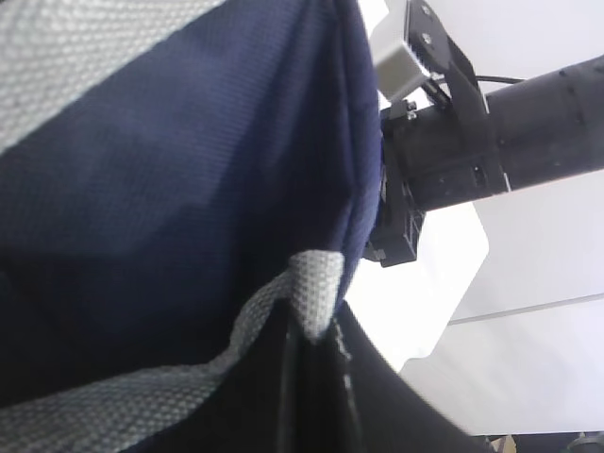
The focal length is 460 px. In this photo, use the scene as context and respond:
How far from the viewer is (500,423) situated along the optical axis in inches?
56.26

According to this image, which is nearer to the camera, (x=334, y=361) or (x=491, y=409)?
(x=334, y=361)

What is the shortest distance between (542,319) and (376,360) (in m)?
1.234

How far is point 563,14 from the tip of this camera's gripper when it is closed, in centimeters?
79.6

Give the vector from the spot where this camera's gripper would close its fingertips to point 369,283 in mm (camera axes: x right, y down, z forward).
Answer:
(71, 44, 388)

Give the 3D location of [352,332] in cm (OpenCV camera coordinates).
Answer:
(1.1, 2.5, 9.7)

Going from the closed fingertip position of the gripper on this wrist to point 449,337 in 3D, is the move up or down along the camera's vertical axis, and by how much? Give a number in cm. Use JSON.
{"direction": "down", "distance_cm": 32.1}

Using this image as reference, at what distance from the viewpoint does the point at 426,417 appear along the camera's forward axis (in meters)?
0.069

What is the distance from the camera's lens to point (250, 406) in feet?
0.236

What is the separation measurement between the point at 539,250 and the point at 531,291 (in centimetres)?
13.7

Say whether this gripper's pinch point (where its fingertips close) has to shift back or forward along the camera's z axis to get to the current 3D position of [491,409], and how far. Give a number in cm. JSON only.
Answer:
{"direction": "forward", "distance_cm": 129.0}

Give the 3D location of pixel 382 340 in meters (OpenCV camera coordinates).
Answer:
(0.087, 0.139, 0.500)

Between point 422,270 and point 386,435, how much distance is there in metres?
0.594

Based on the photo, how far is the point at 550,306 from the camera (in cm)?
111.3

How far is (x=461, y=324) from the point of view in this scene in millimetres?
1263

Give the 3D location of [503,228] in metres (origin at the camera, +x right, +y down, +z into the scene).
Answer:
(0.432, 0.038, 1.002)

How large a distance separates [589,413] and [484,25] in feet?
3.570

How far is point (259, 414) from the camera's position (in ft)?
0.228

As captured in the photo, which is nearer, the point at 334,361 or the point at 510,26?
the point at 334,361

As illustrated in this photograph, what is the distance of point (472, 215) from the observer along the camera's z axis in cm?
90.2

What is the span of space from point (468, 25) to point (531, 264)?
1.825 feet

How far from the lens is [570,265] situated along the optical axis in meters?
1.013

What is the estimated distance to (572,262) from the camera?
1008 millimetres

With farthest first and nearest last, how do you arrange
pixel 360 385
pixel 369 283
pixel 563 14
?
1. pixel 563 14
2. pixel 369 283
3. pixel 360 385

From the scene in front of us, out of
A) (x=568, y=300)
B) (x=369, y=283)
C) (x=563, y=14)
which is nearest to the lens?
(x=369, y=283)

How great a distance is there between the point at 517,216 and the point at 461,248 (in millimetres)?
258
